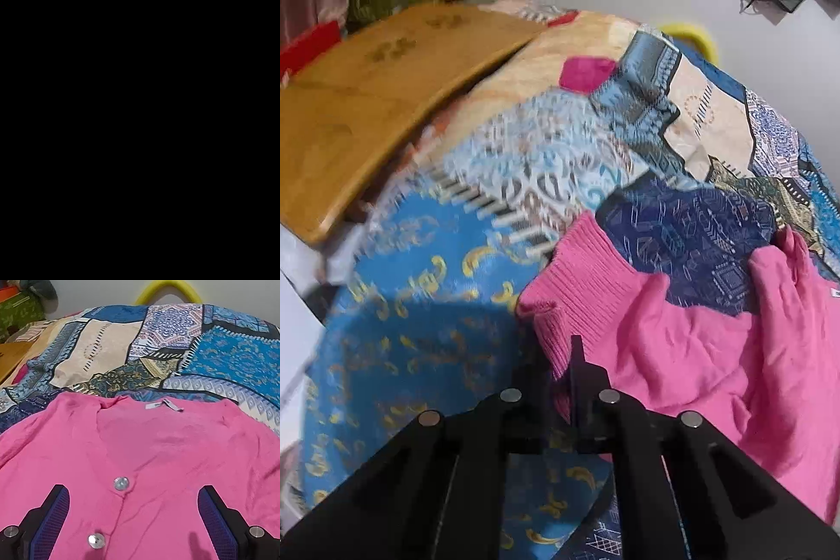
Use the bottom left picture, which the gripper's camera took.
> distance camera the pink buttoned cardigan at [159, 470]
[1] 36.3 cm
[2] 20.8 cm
2
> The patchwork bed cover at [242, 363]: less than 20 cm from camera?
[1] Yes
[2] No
2
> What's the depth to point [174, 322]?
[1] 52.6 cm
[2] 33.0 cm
1
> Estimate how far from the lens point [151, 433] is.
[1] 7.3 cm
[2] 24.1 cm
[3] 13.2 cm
2
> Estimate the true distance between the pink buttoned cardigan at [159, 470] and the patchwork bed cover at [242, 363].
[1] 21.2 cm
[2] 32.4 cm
2
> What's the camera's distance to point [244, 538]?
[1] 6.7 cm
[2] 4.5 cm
1
